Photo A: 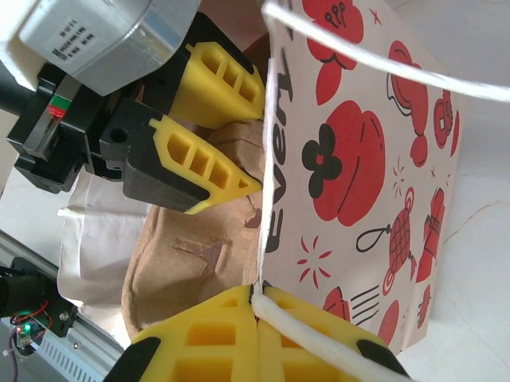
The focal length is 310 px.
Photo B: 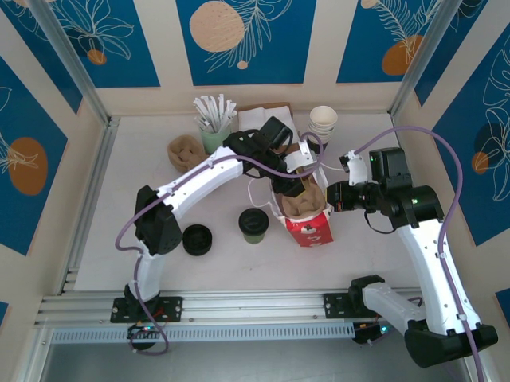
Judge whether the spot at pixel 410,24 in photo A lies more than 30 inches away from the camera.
No

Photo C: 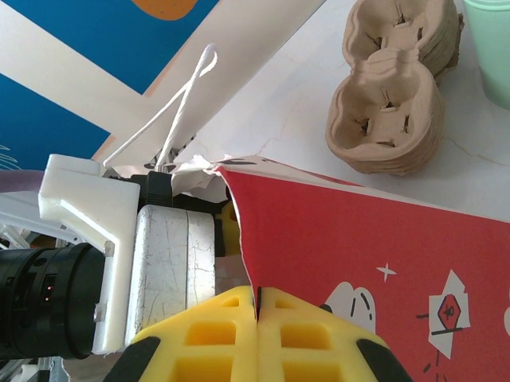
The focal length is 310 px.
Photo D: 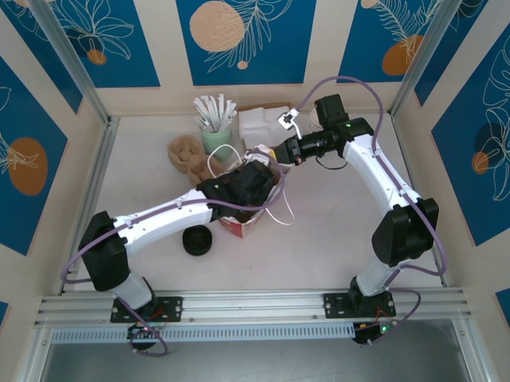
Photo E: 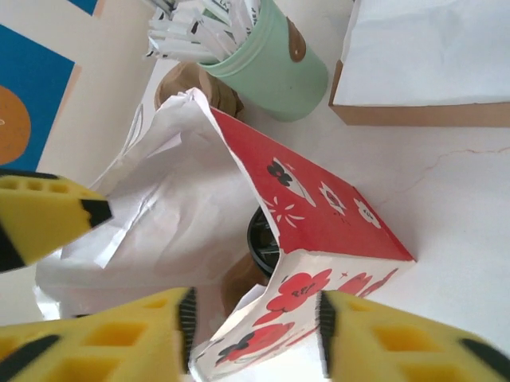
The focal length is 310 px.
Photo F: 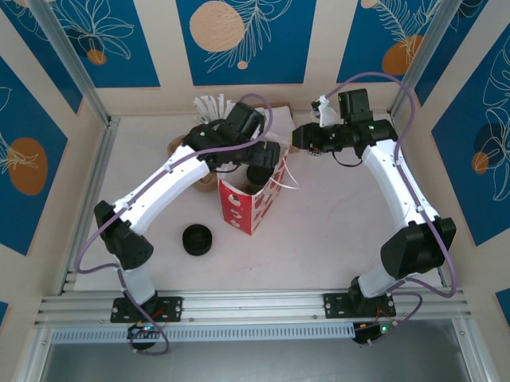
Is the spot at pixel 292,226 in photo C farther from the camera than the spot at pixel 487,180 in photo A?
No

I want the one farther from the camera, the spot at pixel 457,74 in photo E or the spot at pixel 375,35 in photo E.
The spot at pixel 375,35 in photo E

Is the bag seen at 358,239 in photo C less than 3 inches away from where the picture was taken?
No

